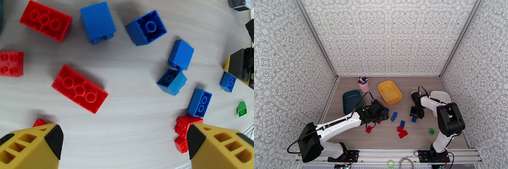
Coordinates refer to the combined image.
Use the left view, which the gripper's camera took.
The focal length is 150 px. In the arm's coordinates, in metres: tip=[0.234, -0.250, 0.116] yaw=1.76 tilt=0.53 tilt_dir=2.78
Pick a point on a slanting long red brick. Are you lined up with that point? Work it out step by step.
Slanting long red brick: pixel (79, 89)
Spot straight below the gripper: (100, 103)
Gap right in the image: about -0.025 m
Gap up in the image: about 0.017 m
Image right, in the arm's axes = (cos(yaw), sin(yaw)) = (cos(1.76), sin(1.76)) = (-0.188, 0.982)
Image up, in the arm's axes = (-sin(yaw), cos(yaw)) = (-0.982, -0.188)
Move = gap right * image right + gap up * image up = -0.025 * (-0.188, 0.982) + 0.017 * (-0.982, -0.188) = (-0.012, -0.028) m
Target = tip + move = (0.234, -0.250) + (-0.012, -0.028) = (0.222, -0.278) m
Length of the move = sqrt((-0.012)^2 + (-0.028)^2) = 0.030 m
Lined up (within 0.02 m)? 0.030 >= 0.02, so no
